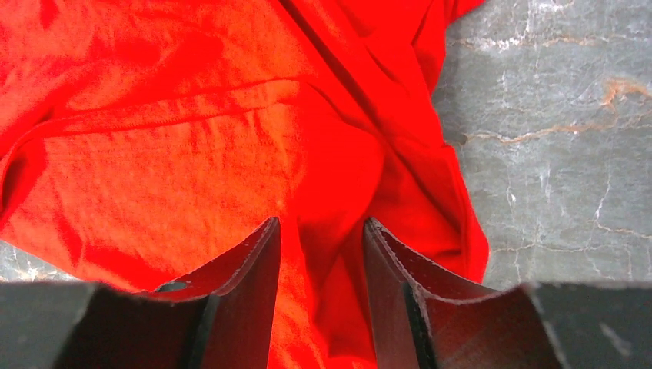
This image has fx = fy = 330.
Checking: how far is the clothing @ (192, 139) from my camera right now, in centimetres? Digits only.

20.6

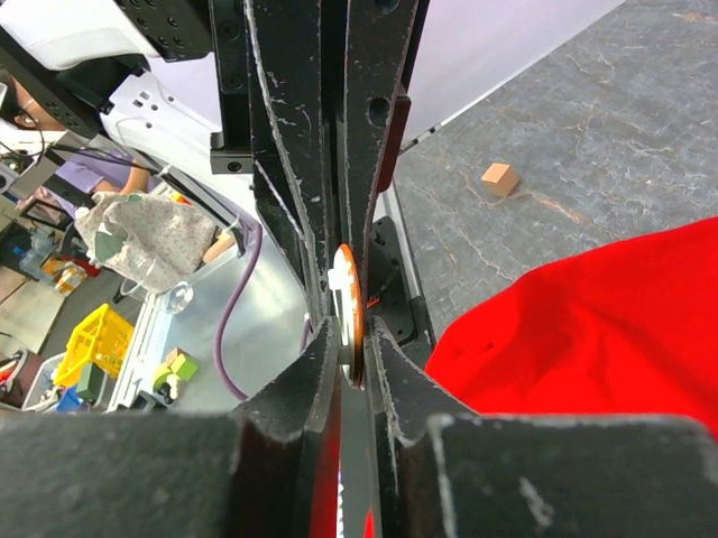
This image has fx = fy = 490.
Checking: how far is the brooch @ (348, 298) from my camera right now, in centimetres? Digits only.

13.8

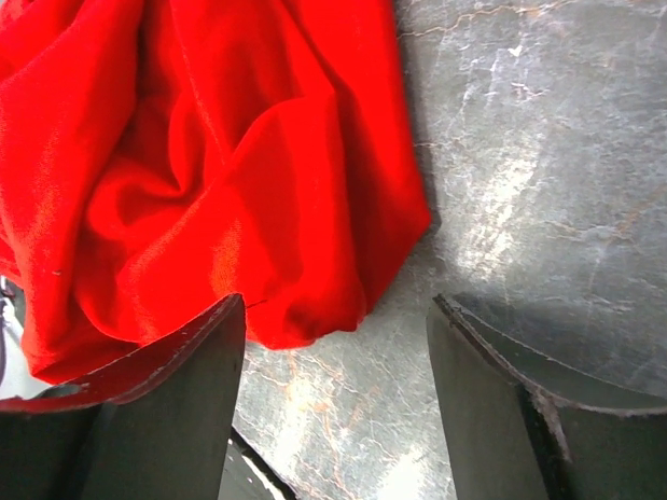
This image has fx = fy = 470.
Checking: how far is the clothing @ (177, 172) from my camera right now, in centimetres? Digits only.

18.6

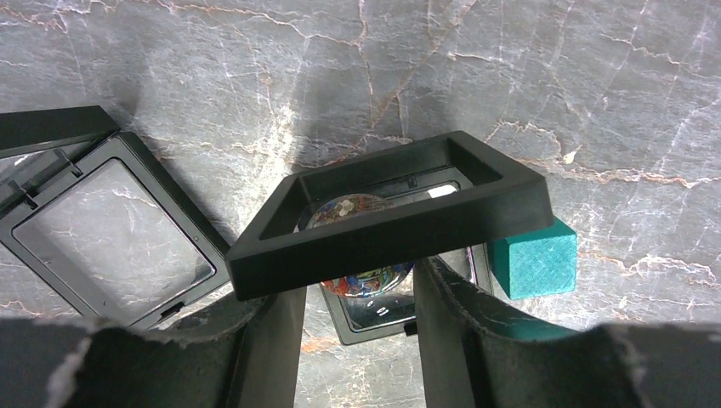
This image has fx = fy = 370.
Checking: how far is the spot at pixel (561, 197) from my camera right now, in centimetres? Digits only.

15.1

